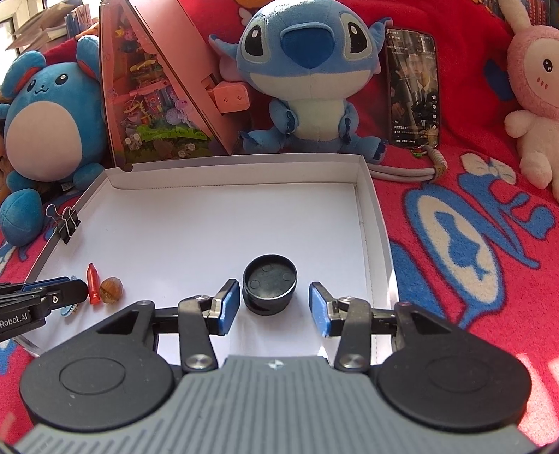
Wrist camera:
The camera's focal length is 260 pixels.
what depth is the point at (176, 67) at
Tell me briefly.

Close to 22.3 cm.

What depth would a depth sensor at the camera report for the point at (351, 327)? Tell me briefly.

Depth: 7.6 cm.

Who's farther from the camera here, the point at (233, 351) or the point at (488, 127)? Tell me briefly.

The point at (488, 127) sits farther back.

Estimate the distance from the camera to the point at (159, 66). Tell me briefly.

23.2 cm, roughly.

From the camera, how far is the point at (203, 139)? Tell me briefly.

Approximately 28.1 cm.

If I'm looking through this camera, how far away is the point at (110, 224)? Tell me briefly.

Somewhere near 24.2 cm.

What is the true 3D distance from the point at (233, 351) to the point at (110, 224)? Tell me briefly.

It's about 19.5 cm.

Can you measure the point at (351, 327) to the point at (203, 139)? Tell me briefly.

Around 26.7 cm.

